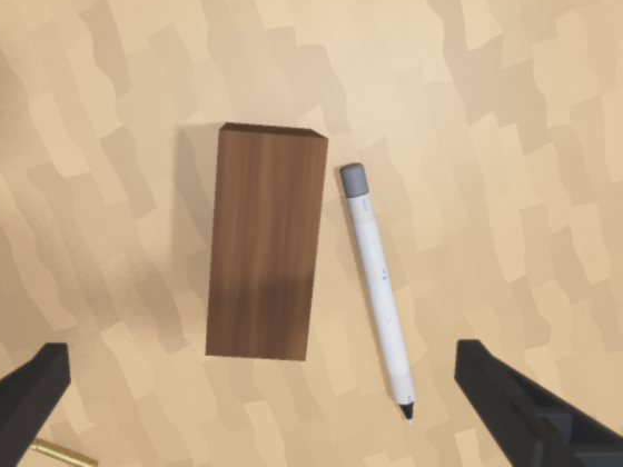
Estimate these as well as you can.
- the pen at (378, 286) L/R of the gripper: right
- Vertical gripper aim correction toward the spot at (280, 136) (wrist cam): up
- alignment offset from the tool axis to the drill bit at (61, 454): left: 10.0 cm, then down: 11.4 cm
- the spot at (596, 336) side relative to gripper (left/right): right
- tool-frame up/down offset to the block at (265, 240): up: 1.0 cm
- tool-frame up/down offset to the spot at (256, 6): up: 9.8 cm
